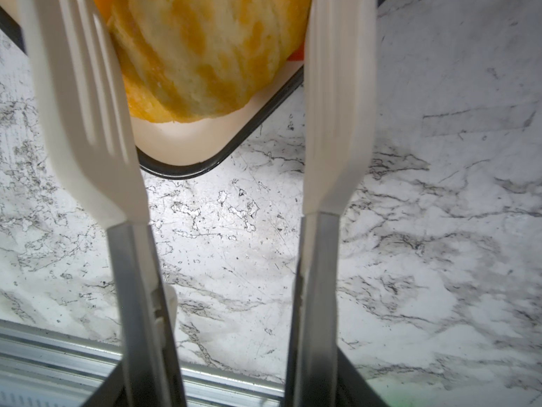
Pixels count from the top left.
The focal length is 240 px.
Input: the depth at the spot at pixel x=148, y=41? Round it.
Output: 8 centimetres
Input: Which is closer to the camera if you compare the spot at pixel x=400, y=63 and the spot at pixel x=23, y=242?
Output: the spot at pixel x=400, y=63
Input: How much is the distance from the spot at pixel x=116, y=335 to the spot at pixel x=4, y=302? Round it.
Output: 11 centimetres
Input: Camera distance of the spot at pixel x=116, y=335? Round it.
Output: 21 centimetres
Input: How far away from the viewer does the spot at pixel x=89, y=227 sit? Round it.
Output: 17 centimetres
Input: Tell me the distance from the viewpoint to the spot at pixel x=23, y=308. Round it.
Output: 20 centimetres
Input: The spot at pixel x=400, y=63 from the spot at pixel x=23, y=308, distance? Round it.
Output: 36 centimetres
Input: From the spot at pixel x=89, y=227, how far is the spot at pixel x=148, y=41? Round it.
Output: 15 centimetres
